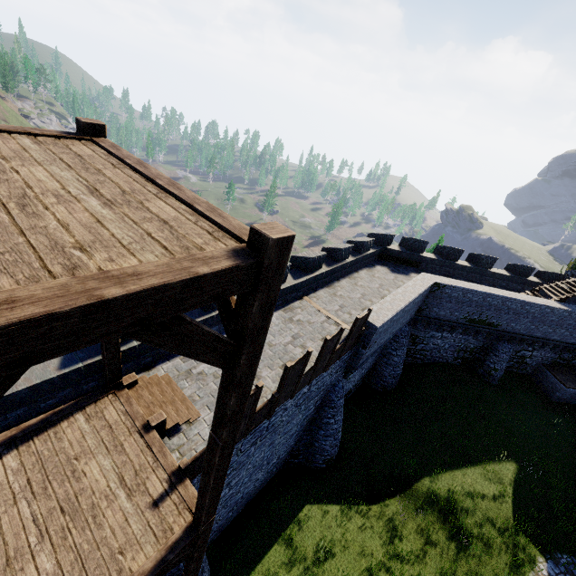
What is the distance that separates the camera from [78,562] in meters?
4.71

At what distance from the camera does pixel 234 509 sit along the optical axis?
12143 millimetres

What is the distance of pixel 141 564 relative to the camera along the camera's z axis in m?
4.85

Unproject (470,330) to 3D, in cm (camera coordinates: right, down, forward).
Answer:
(1283, 297, 2039)

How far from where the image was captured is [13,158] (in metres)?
2.99

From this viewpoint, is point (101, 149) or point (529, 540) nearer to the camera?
point (101, 149)

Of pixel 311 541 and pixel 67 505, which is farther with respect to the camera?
pixel 311 541

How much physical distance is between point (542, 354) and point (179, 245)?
97.3 feet

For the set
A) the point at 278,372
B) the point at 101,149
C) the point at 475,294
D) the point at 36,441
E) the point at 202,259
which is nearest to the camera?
the point at 202,259

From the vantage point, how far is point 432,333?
20.9 metres

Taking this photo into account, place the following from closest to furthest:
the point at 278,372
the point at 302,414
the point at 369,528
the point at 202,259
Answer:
the point at 202,259, the point at 278,372, the point at 302,414, the point at 369,528

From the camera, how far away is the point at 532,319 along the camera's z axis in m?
20.0

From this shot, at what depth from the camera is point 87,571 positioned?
466 cm

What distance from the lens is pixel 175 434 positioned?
743 centimetres

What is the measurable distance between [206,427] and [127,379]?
94.6 inches

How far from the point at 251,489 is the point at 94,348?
30.7 ft

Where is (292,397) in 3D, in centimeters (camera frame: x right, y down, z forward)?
(17, 356, 944)

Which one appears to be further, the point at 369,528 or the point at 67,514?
the point at 369,528

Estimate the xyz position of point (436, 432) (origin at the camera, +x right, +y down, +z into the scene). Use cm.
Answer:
(916, 888, 1781)

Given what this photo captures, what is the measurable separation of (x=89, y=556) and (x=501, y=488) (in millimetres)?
18126

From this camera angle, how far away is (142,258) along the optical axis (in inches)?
80.7

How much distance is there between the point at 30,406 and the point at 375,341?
12.0 metres

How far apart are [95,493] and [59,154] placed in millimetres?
5952
